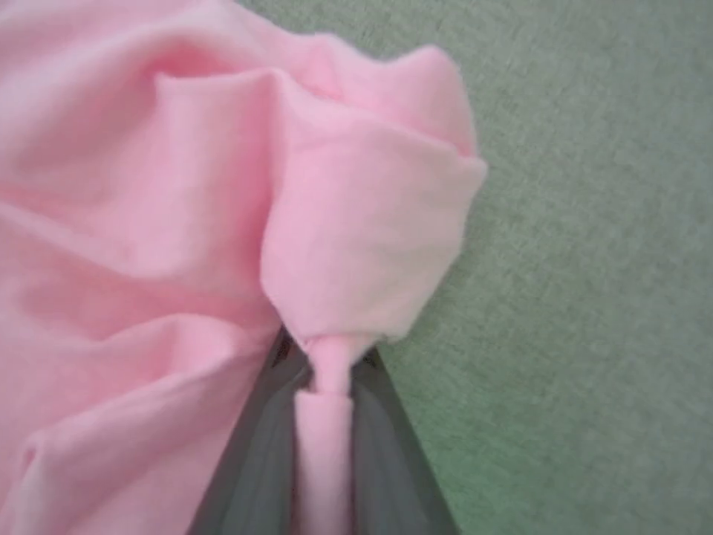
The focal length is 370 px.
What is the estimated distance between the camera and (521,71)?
4.79 inches

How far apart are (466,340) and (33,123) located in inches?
5.10

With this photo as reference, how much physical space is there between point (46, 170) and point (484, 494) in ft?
0.487

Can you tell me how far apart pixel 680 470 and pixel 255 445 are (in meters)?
0.126

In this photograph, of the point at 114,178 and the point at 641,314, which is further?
the point at 641,314

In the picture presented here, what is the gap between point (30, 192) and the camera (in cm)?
8.9

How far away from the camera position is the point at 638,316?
0.114m

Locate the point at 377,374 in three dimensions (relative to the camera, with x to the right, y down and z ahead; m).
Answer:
(0.004, 0.022, 0.075)

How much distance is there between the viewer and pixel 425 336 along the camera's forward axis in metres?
0.106

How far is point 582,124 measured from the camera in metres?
0.121

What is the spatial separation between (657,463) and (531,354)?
4.9 cm

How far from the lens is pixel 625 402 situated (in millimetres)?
110

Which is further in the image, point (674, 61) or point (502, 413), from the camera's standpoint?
point (674, 61)

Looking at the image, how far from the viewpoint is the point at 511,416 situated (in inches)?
4.19

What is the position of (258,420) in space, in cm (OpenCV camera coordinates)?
(-1.8, 2.8, 6.5)

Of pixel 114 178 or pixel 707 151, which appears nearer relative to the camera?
pixel 114 178

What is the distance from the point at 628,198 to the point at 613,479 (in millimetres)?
83

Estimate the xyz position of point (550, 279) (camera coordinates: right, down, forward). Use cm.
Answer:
(5.6, 0.3, 11.2)

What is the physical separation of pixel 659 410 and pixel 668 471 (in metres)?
0.018

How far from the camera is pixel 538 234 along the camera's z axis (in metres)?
0.113

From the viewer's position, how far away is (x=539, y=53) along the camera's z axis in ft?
0.407
